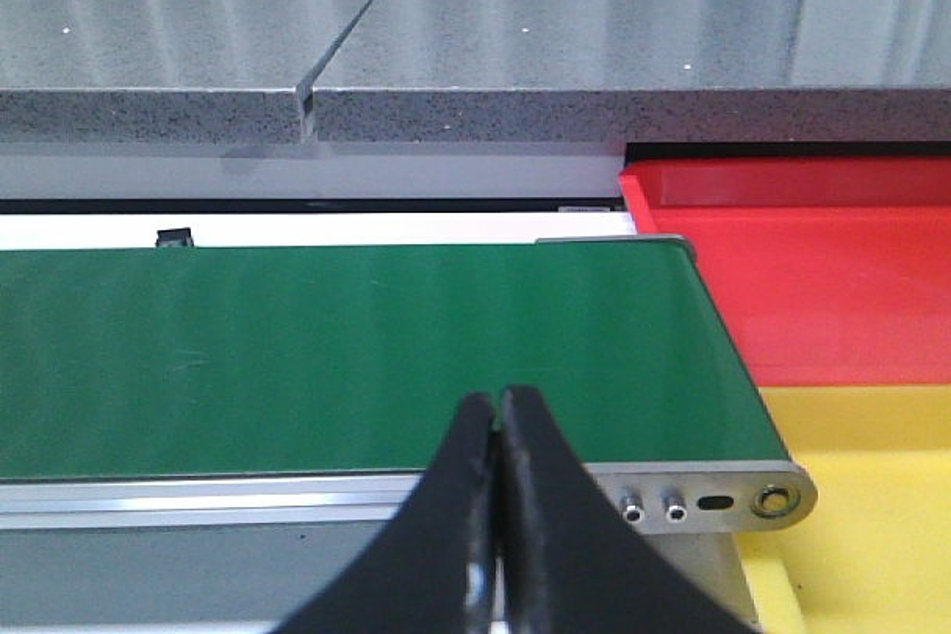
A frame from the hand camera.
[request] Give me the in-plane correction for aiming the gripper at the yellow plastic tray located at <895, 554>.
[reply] Right 0.151 metres / down 0.149 metres
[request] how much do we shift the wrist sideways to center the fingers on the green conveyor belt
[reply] Left 0.131 metres
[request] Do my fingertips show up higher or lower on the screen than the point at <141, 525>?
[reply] Higher
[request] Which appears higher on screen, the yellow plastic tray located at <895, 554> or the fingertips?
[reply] The fingertips
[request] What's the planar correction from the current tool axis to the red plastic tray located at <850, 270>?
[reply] Right 0.217 metres / down 0.118 metres
